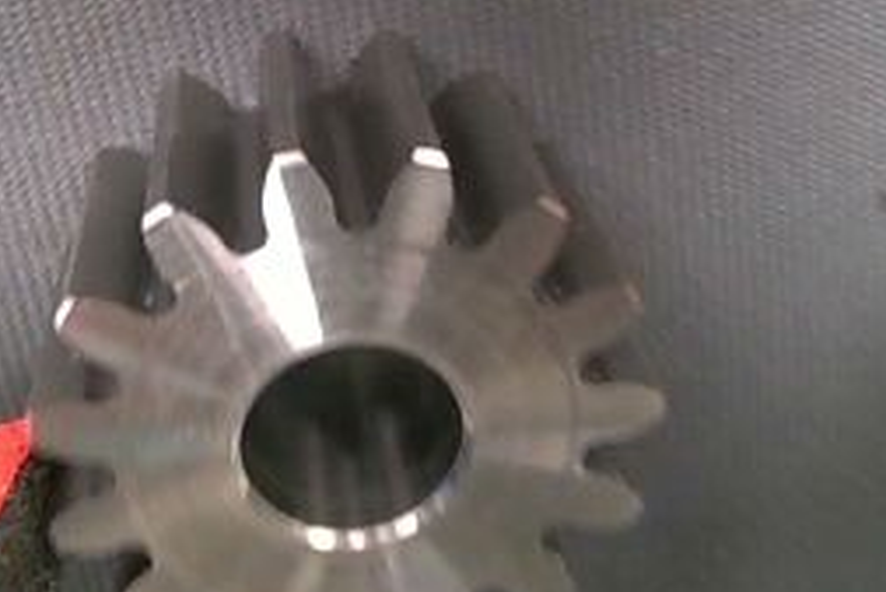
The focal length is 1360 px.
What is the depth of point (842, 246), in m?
0.12
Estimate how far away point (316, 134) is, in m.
0.09
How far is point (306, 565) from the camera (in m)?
0.09
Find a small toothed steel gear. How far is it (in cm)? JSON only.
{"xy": [337, 317], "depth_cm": 8.3}
